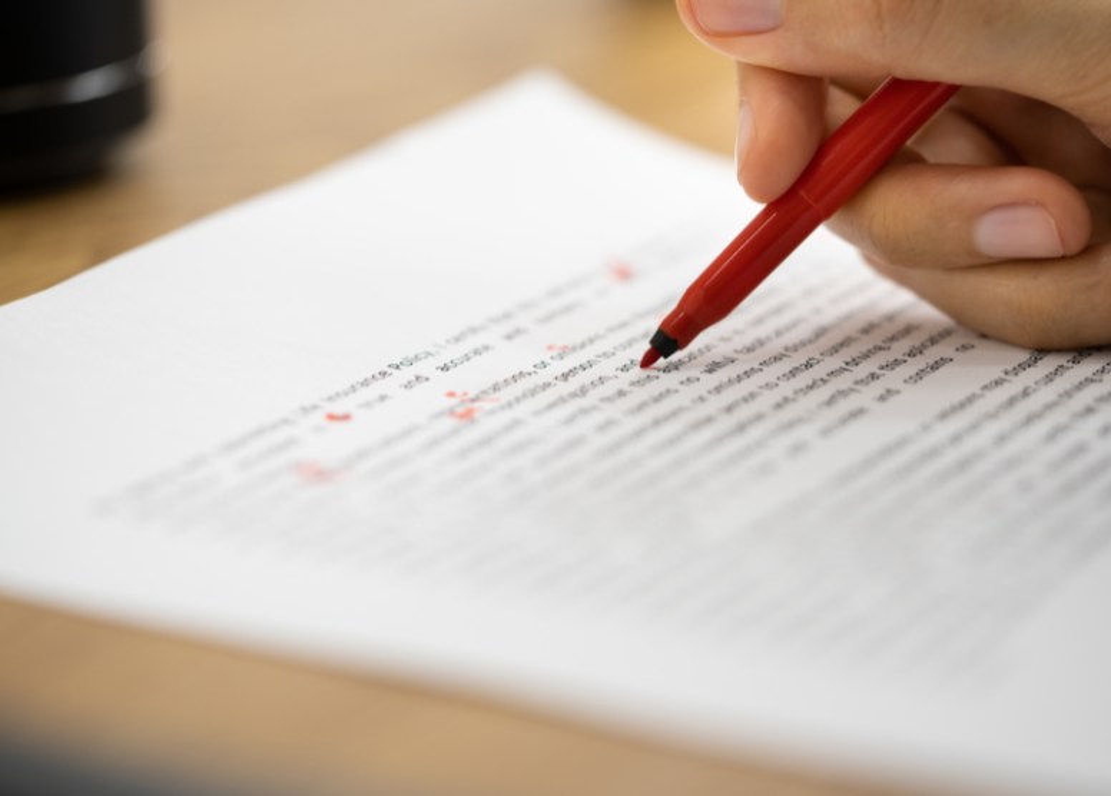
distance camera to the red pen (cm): 21.6
